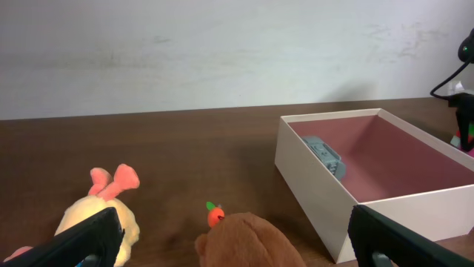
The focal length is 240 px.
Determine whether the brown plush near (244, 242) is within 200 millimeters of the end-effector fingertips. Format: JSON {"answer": true}
